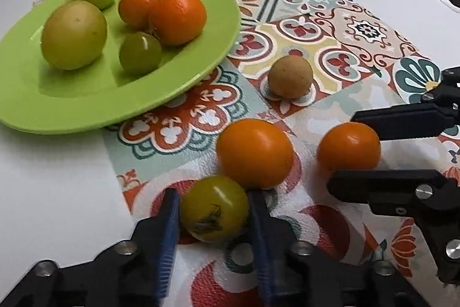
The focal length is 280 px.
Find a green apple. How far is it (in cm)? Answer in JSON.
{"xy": [75, 31], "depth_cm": 15.5}
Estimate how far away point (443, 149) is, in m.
0.145
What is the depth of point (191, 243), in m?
0.119
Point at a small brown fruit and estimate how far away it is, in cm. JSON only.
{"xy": [292, 73], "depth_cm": 15.5}
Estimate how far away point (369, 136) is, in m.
0.120
